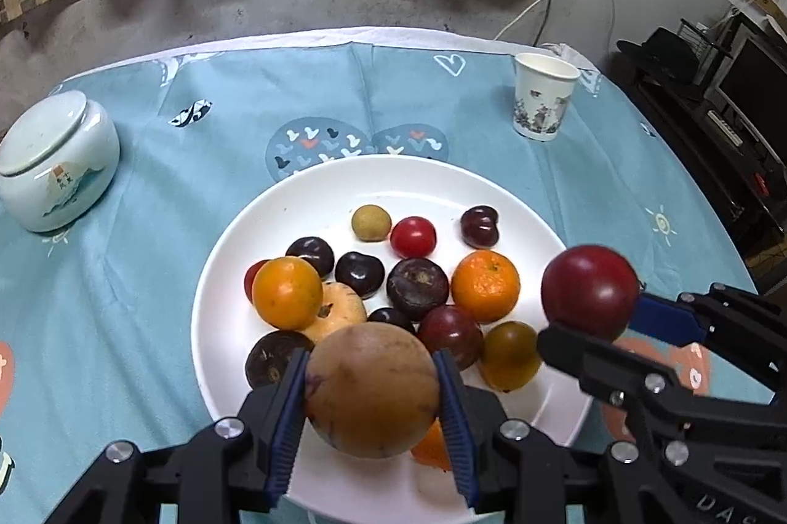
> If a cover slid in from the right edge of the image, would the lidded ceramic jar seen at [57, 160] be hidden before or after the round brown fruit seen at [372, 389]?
after
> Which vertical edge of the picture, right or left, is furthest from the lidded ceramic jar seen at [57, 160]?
right
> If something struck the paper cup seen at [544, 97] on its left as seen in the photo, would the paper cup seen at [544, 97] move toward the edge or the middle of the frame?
the edge
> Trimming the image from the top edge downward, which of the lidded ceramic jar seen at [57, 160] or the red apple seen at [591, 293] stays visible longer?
the red apple
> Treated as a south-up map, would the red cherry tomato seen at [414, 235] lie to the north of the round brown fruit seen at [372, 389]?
no
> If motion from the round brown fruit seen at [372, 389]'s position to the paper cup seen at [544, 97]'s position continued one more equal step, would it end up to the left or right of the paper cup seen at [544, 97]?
right
